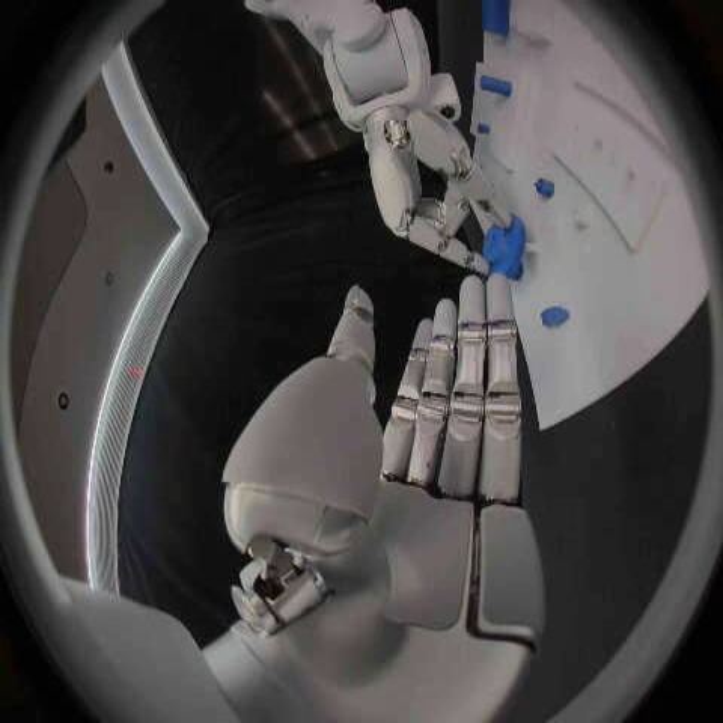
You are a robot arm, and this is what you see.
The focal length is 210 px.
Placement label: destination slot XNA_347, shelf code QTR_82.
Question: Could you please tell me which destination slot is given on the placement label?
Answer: XNA_347

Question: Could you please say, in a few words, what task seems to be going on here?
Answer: Robot hand handling a blue part

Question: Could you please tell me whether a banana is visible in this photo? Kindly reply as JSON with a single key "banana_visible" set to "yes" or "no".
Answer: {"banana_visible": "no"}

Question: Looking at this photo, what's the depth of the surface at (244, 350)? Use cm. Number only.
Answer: 84.8

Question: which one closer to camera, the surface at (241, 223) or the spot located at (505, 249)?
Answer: spot located at (505, 249)

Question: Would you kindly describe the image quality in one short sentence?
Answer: The image is somewhat soft and grainy, with dark, rounded edges like a fisheye view.

